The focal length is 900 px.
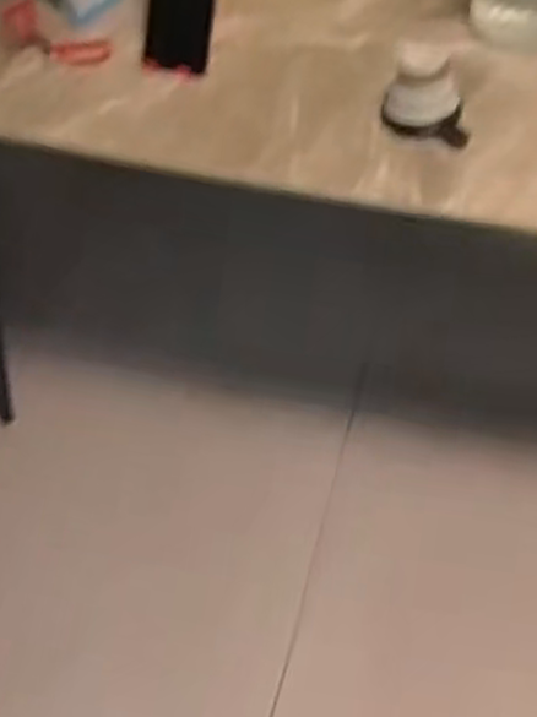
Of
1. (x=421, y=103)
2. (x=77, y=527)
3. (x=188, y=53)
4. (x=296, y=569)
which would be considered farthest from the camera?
(x=77, y=527)

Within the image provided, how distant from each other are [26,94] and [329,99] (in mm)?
323

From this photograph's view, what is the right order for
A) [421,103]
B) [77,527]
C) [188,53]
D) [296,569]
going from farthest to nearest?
[77,527]
[296,569]
[188,53]
[421,103]

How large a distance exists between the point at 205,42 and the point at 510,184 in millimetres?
355

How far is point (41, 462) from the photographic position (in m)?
1.57

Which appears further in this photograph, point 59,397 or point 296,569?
point 59,397

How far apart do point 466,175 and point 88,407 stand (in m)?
0.89

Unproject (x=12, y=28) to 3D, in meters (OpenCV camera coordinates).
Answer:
(-0.293, -0.374, 1.093)

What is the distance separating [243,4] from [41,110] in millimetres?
264

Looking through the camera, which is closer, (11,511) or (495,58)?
(495,58)

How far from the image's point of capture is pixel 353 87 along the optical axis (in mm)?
972

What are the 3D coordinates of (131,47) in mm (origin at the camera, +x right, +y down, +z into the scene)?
(-150, -337, 1040)

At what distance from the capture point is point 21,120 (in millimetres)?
985

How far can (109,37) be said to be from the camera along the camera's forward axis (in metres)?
1.05

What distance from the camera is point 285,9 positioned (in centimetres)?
105.8

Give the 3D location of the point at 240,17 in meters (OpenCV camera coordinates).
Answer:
(-0.030, -0.374, 1.057)

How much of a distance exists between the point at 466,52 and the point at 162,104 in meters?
0.32

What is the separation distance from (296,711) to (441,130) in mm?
817

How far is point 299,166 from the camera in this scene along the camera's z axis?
3.016ft

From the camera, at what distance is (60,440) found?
5.176 feet

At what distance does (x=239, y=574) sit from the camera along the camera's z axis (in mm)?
1445

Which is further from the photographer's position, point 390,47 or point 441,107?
point 390,47

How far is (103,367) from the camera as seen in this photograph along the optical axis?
61.50 inches
